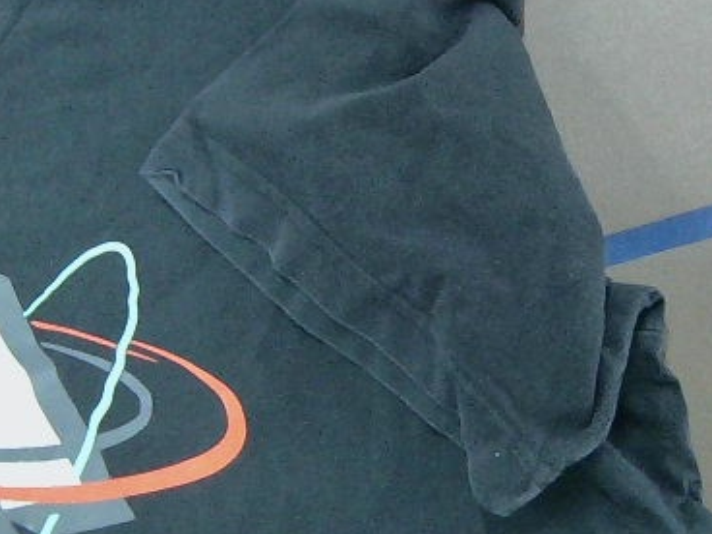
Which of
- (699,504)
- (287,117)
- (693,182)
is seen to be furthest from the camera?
(287,117)

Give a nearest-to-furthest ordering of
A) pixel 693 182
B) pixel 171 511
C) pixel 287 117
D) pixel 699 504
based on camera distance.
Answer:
1. pixel 699 504
2. pixel 693 182
3. pixel 287 117
4. pixel 171 511

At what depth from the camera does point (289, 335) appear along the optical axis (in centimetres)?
32.0

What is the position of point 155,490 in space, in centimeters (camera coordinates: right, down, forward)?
(-7.2, 8.1, 33.2)

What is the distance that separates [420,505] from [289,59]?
160 mm

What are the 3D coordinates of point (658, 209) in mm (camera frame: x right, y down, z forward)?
(95, -18, 275)

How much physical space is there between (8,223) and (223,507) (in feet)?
0.490

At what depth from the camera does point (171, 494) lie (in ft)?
1.081

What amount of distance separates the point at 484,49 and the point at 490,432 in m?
0.120

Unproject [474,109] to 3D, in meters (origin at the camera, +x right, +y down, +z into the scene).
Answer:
(0.037, -0.049, 0.275)

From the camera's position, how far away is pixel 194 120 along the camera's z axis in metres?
0.332

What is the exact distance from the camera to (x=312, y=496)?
30.6cm

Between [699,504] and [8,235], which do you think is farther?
[8,235]

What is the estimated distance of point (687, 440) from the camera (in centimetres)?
25.7

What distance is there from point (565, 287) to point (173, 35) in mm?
193

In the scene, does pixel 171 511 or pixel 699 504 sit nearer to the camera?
pixel 699 504

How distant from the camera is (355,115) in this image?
29.3 centimetres

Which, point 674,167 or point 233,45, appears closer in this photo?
point 674,167

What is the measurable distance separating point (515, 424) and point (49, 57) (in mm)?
247

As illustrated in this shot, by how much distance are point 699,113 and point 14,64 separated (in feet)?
0.896

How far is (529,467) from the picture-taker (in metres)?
0.256

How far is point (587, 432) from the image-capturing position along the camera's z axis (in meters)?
0.250

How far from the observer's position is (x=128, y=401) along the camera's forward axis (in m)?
0.343
